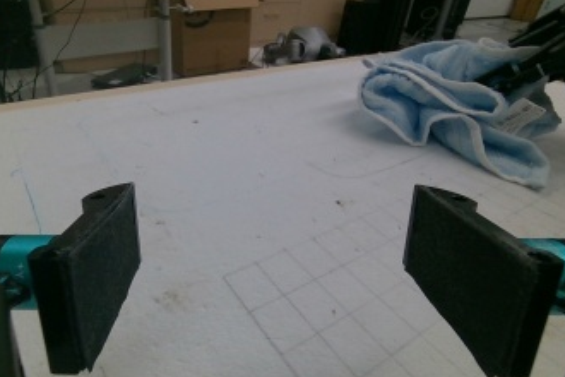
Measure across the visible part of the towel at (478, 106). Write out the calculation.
Real span ≈ 17.5 cm
Edges: (362, 83), (558, 122)
Span in the image = √((558 - 362)² + (122 - 83)²) = 200 px
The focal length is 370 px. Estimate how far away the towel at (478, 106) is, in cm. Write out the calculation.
Depth = focal length × real span / span in the image = 370 × 17.5 / 200 = 32.4 cm
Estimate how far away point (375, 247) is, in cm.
20.9
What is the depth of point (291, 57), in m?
2.471
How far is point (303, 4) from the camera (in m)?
2.710
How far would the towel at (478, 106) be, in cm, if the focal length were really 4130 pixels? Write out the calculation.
Depth = focal length × real span / span in the image = 4130 × 17.5 / 200 = 361.4 cm
